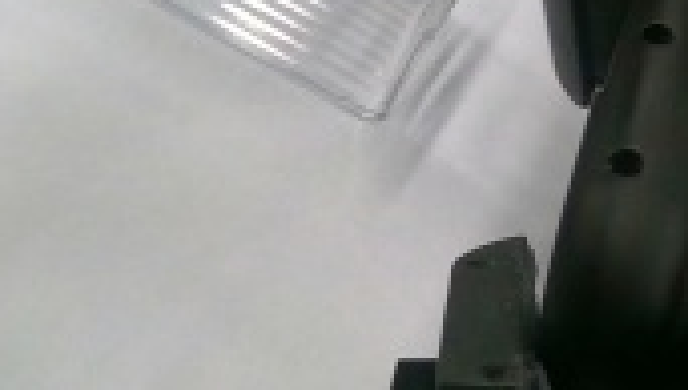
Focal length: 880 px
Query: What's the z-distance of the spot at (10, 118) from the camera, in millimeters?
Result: I'd estimate 295 millimeters.
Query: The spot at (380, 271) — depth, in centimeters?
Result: 30.0 centimeters from the camera.
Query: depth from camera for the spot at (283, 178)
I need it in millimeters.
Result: 314 millimeters.
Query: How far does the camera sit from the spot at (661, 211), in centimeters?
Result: About 8.3 centimeters from the camera.
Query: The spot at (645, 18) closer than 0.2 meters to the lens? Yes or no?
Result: Yes.
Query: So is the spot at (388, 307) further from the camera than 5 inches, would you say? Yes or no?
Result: Yes.
